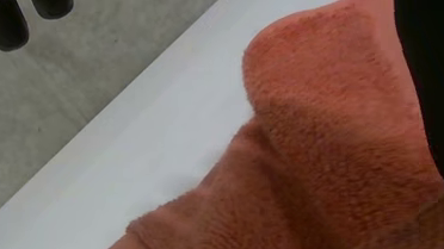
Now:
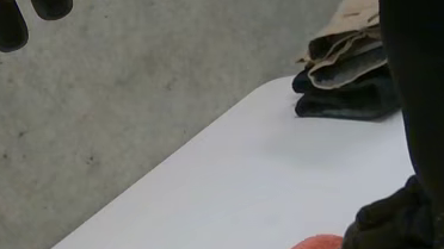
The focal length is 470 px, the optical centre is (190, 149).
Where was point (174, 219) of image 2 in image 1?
[255, 8]
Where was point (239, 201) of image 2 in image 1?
out of view
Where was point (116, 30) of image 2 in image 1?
out of view
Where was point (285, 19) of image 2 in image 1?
out of view
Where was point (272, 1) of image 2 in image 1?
out of view
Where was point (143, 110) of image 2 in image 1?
out of view
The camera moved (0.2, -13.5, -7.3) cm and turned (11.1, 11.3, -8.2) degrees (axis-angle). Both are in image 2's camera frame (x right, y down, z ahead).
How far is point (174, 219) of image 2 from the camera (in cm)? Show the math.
In image 1: (255, 8)
Lens distortion: small
Corrected for the turn = (255, 8) rotated by (-11.1, -11.3, 8.2) degrees = (173, 107)
Shift in y = 107 - 219 = -112 px
Pixels from centre = 107 - 149 = -42 px
Depth = (focal length × move down - pixels from centre × move ahead) / shift = (470 × (-13.5) - (-42) × (-7.3)) / (-112) = (-6345 - 306.6) / (-112) = -6651.6 / (-112) = 59.4 cm
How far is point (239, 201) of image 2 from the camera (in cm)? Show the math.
In image 1: out of view, so can't triangulate
Depth ≈ 55.9 cm
